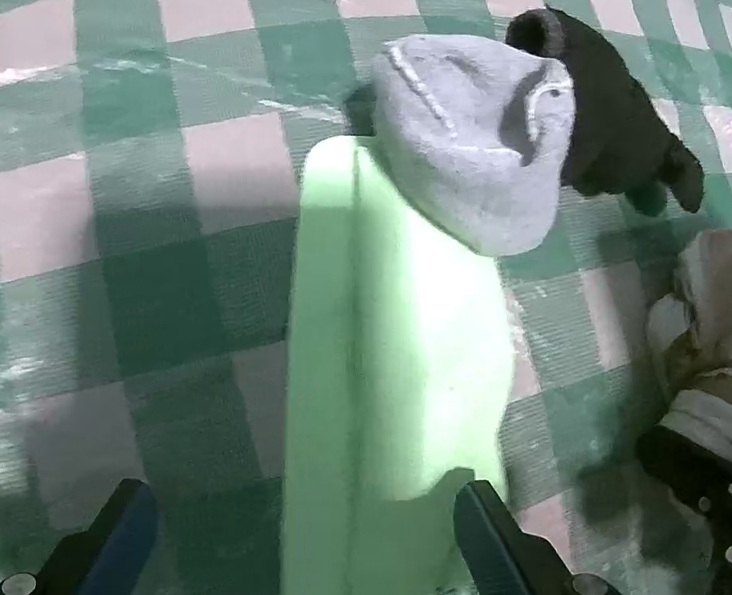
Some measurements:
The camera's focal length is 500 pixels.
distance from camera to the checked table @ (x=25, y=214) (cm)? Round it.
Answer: 11
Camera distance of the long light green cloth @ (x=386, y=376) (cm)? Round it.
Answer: 13
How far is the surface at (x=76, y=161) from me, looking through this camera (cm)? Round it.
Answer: 12
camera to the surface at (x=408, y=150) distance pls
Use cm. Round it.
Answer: 12
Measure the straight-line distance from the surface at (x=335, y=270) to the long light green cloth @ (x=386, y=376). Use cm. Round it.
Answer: 3
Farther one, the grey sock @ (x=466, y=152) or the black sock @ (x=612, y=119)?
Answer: black sock
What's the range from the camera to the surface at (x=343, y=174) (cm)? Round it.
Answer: 14
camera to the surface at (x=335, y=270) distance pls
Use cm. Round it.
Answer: 14
